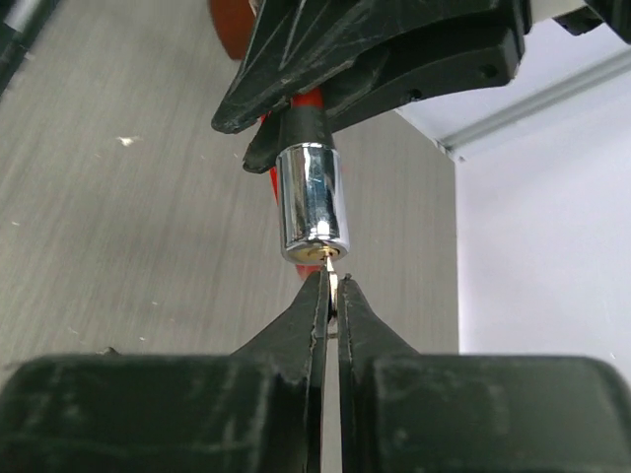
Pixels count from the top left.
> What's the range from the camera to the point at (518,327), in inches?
About 27.2 in.
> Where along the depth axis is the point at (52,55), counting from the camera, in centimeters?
About 41.7 cm.
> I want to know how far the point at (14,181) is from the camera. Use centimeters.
About 36.9 cm.
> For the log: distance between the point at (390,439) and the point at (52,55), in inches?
About 19.6 in.
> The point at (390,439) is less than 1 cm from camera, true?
No.
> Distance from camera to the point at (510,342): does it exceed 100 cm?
No.
